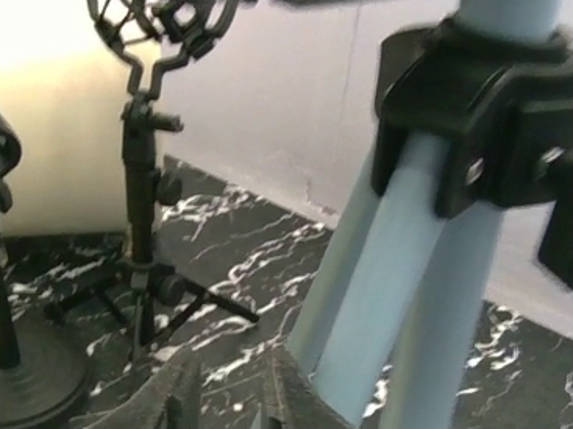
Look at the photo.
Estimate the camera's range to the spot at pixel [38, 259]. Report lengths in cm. Depth: 61.6 cm.
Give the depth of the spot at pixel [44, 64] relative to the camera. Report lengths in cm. Maybe 49.7 cm.
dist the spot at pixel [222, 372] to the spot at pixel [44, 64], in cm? Best guess: 26.0 cm.
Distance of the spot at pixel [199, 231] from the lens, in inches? Maybe 27.0 in.
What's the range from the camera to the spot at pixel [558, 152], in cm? About 13.2 cm from the camera.
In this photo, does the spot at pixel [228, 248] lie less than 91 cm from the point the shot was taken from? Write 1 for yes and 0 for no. 1
